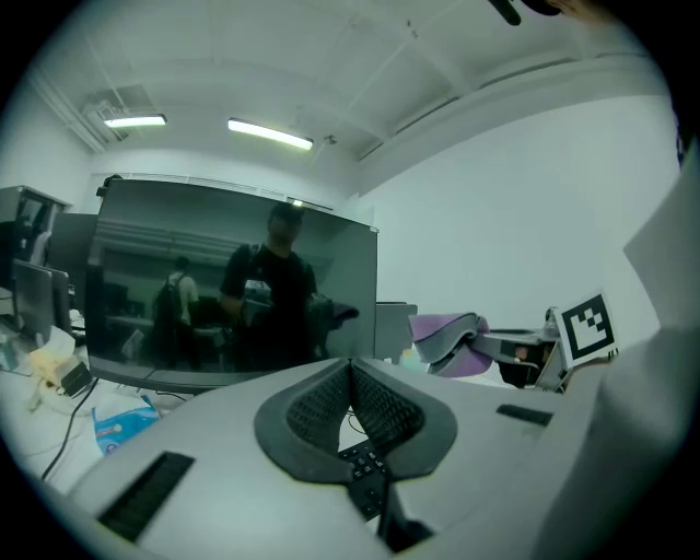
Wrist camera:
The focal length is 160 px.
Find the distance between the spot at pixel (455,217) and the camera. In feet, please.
4.7
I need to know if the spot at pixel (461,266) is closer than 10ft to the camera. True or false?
true
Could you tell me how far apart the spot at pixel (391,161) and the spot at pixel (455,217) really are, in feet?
6.0
